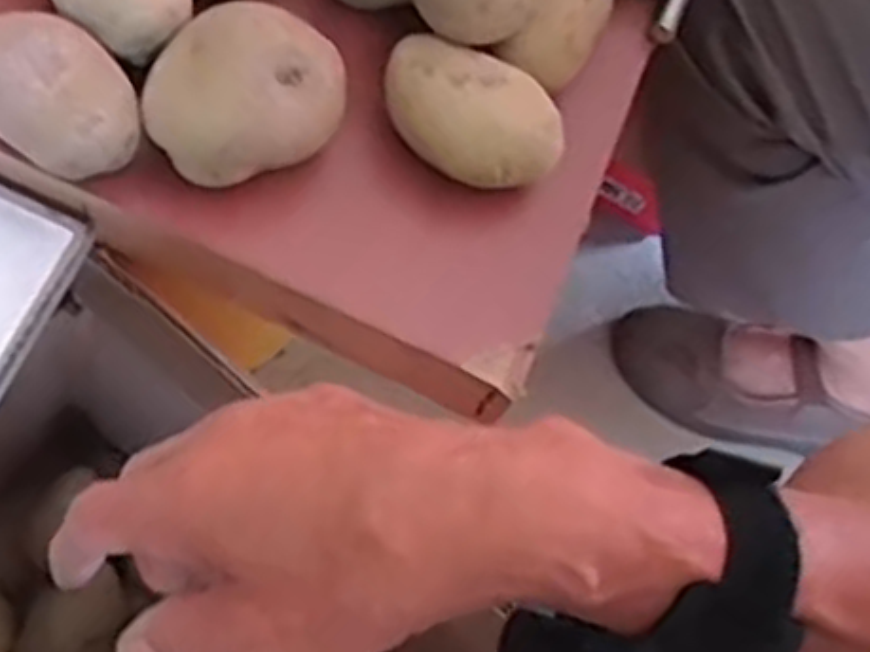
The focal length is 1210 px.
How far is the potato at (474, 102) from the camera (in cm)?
50.2
